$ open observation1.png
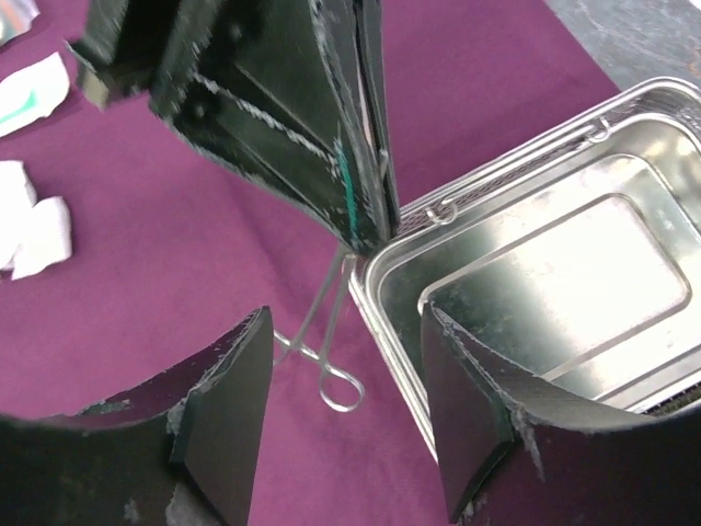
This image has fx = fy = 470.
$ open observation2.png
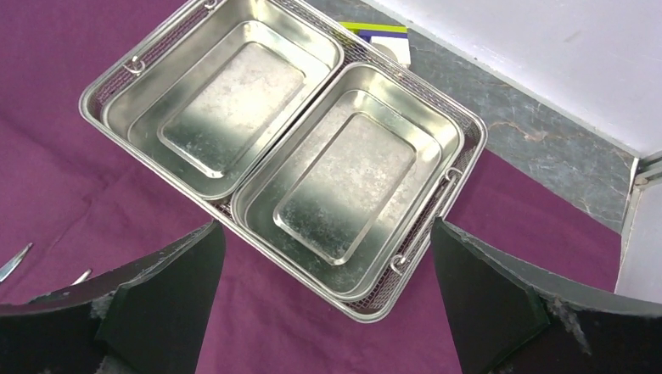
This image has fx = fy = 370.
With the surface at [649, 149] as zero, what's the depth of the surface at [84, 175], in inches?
Looks like -4.5 inches.
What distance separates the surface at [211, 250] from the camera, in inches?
I'd estimate 5.3 inches.
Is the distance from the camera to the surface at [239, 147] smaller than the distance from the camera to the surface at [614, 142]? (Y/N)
Y
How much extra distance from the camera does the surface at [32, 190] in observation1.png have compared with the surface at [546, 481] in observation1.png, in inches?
Around 12.8 inches, I think.
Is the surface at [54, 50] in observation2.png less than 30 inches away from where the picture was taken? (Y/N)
Y
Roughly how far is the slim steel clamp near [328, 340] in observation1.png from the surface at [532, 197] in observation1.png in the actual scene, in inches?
That's roughly 7.1 inches.
